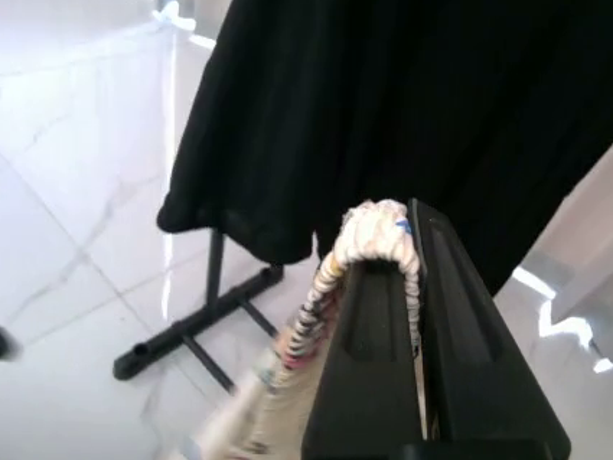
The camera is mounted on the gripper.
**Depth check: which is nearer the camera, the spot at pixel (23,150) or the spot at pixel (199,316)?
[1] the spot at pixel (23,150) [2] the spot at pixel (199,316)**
[2]

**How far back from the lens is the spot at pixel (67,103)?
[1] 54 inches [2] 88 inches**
[1]

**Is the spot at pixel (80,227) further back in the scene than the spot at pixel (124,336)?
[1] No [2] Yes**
[2]

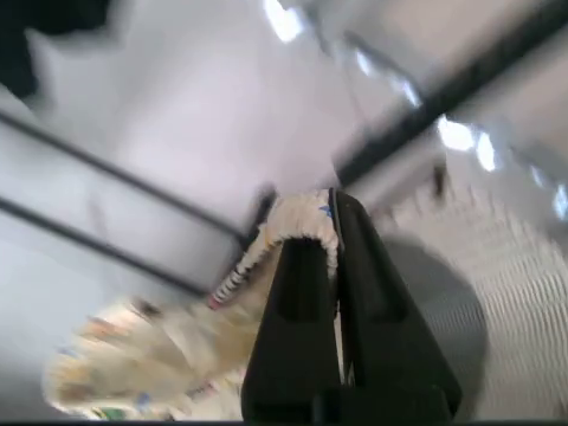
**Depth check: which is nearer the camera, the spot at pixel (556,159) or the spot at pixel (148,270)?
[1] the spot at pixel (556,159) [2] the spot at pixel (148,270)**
[2]

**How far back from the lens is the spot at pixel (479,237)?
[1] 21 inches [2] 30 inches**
[1]

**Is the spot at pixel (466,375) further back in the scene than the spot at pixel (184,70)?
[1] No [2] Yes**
[1]

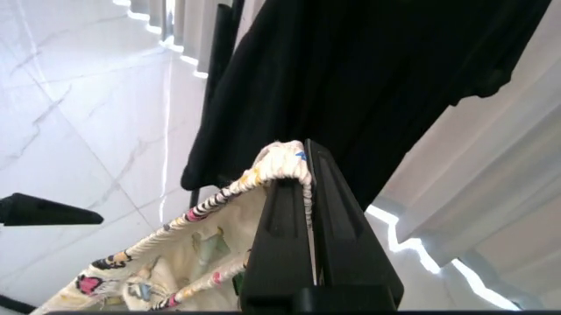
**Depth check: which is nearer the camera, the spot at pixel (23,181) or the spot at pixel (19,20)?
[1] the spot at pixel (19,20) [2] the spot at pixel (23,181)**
[2]

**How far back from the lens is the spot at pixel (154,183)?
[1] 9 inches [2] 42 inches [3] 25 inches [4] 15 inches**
[2]

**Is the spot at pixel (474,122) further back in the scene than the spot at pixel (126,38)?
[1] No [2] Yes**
[1]

